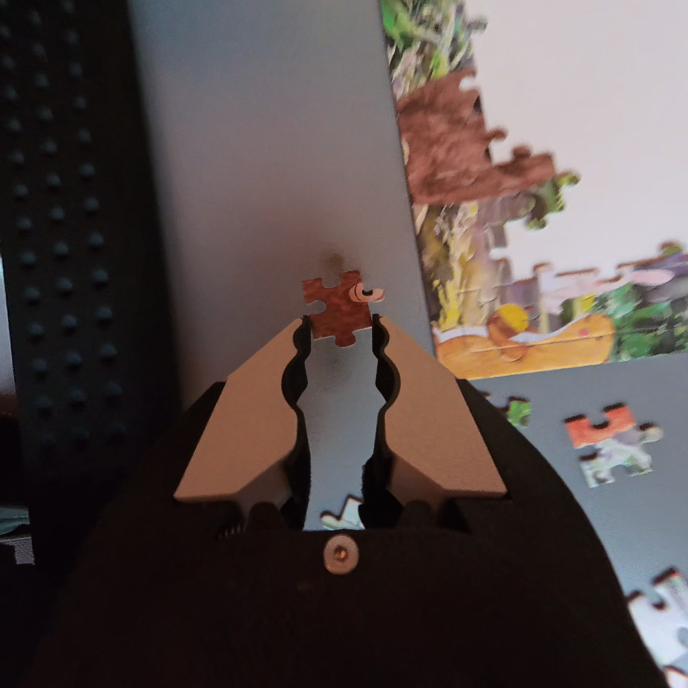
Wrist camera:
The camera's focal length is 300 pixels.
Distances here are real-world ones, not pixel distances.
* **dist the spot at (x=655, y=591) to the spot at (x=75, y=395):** 0.32 m
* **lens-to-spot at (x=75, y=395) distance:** 0.17 m
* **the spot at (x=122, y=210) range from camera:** 0.18 m
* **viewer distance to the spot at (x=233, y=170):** 0.19 m
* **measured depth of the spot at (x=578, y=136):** 0.16 m
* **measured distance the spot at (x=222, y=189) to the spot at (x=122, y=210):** 0.06 m
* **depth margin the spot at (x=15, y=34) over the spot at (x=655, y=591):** 0.04 m
